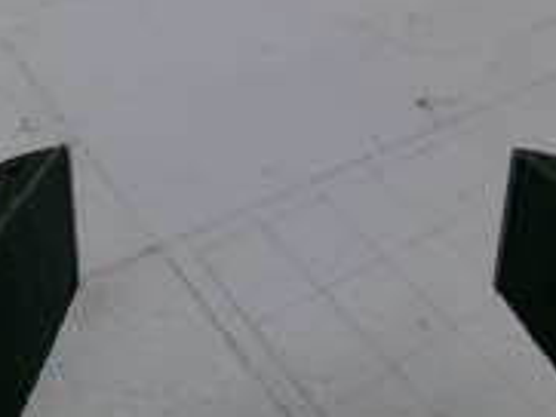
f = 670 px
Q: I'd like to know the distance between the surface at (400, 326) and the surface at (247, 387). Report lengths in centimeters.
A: 3.9 cm
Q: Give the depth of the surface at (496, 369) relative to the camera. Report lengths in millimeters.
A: 151 mm
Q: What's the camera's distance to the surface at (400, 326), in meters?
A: 0.156 m
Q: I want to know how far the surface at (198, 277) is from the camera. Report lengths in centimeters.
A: 15.8 cm
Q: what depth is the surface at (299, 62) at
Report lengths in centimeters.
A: 23.0 cm
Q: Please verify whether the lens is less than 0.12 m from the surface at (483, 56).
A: no
